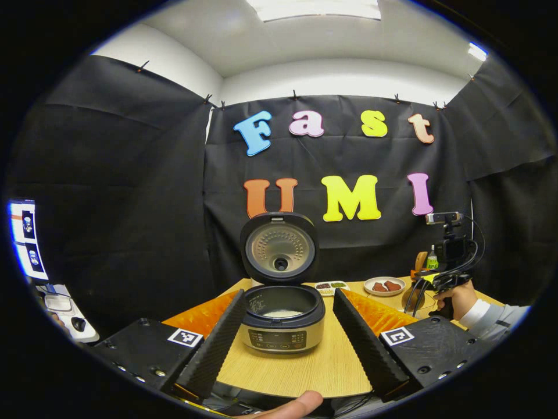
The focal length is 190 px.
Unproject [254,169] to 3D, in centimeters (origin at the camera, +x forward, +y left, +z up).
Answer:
(105.6, 14.3, 26.3)

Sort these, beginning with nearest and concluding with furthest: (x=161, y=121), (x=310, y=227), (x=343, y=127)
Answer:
(x=310, y=227), (x=161, y=121), (x=343, y=127)

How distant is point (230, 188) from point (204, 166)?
25.5cm

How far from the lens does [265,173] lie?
104.5cm

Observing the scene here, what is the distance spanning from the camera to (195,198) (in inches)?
39.33

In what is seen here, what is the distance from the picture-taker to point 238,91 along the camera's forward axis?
1.391 m

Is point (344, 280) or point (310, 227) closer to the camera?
point (310, 227)

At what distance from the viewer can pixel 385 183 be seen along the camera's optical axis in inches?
35.76

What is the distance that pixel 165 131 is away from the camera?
0.796 metres

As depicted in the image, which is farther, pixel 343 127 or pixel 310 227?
pixel 343 127

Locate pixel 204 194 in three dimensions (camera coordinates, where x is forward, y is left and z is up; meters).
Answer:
(1.073, 0.459, 0.106)

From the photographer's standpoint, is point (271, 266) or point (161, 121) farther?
point (161, 121)

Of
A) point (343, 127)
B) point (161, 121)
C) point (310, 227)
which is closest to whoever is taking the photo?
point (310, 227)

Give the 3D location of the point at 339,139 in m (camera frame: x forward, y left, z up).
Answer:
(0.979, -0.346, 0.469)

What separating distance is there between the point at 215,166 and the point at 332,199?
733 millimetres

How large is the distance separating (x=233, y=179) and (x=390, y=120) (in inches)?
43.09

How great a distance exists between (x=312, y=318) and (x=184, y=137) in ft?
3.719

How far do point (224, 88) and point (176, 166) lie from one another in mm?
1262

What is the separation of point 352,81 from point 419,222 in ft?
4.114

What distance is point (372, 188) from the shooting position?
922 mm

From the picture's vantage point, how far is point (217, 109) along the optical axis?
1.123 m

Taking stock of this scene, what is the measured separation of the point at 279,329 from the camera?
0.958 ft

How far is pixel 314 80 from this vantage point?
3.719 ft
